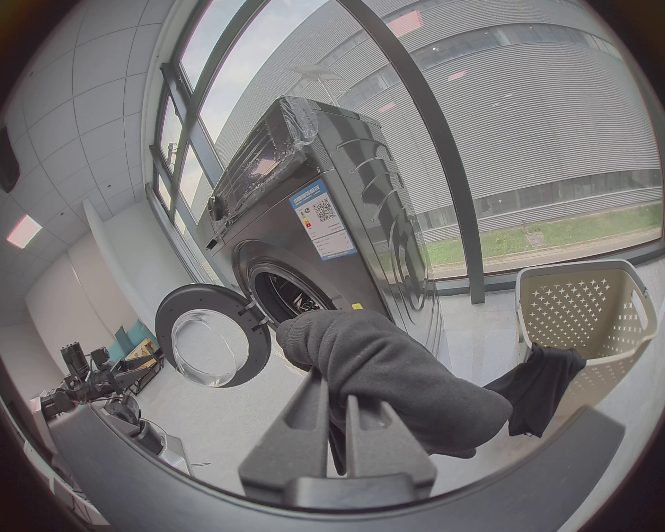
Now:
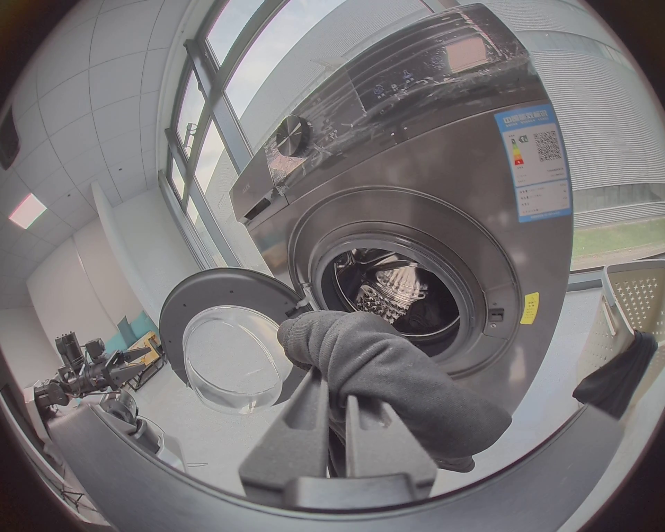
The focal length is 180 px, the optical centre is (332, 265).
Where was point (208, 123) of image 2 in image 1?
[187, 145]
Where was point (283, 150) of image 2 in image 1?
[212, 216]
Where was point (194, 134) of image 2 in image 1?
[176, 152]
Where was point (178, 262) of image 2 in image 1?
[169, 271]
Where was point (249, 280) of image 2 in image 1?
[211, 291]
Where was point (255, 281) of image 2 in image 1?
[215, 291]
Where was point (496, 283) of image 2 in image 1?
[335, 296]
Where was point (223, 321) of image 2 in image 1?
[197, 320]
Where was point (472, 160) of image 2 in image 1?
[288, 226]
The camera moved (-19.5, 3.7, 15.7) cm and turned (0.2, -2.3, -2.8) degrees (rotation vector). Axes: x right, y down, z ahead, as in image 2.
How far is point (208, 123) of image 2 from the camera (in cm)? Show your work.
In image 1: (187, 145)
Lens distortion: too large to triangulate
Depth ≈ 121.8 cm
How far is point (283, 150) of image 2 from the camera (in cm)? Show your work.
In image 1: (212, 216)
Lens distortion: too large to triangulate
Depth ≈ 23.0 cm
